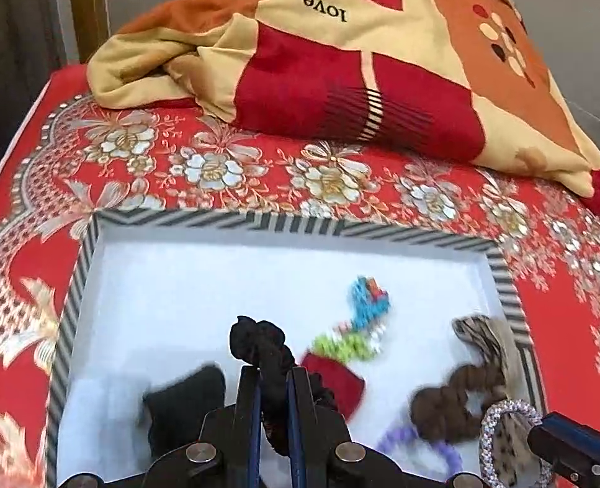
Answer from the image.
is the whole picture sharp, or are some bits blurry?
some bits are blurry, like the items lying near the bottom of the picture.
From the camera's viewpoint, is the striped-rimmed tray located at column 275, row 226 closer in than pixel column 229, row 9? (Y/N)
Y
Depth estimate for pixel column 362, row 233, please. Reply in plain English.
From the lens, pixel column 362, row 233 is about 0.293 metres away.
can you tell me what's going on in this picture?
a gripper is holding a bunched black fabric piece over a white tray of hair ties and folded cloths, which sits on a red floral cover with a colourful blanket behind it.
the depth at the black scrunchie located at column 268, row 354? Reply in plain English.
In camera coordinates, the black scrunchie located at column 268, row 354 has a depth of 0.125 metres.
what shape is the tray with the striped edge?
it's rectangular.
